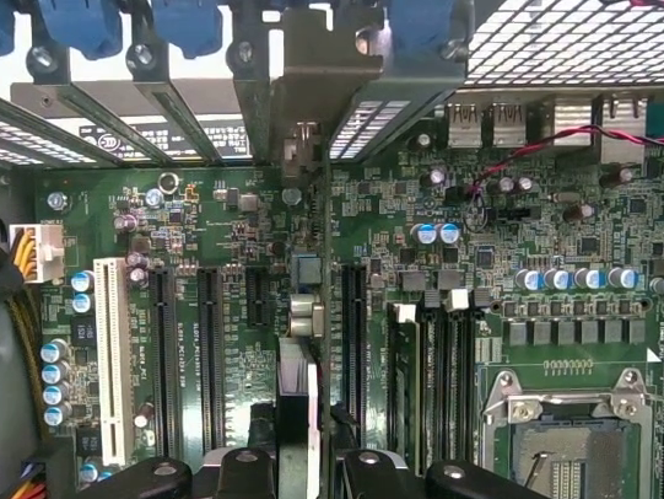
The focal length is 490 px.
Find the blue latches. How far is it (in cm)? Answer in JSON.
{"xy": [179, 5], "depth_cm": 8.5}
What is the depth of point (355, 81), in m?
0.100
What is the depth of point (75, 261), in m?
0.207
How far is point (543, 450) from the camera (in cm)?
21.2
